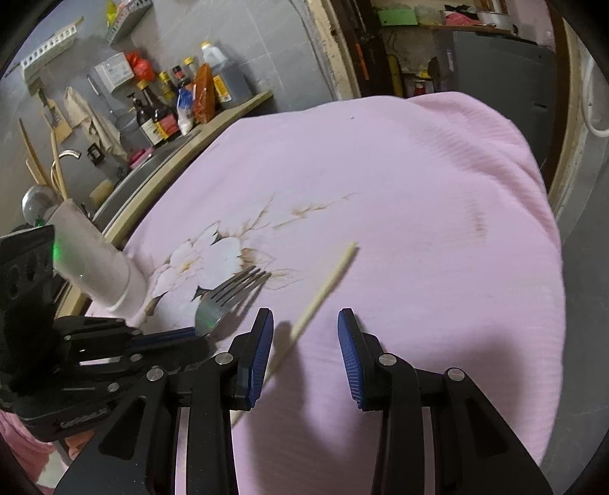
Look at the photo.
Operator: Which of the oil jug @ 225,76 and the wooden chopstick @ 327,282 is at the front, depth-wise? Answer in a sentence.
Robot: The wooden chopstick sits closer.
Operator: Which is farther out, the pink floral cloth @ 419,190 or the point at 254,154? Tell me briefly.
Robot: Farther: the point at 254,154
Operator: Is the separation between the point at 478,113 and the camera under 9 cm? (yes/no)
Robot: No
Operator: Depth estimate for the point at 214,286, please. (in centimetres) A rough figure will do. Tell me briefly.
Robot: Maybe 17 cm.
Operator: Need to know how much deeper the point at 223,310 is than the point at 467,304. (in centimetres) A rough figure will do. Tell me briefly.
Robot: 5 cm.
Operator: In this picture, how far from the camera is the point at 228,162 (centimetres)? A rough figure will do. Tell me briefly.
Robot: Somewhere near 30 cm.
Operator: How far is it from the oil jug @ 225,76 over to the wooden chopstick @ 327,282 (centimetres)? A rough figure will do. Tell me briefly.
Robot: About 69 cm.
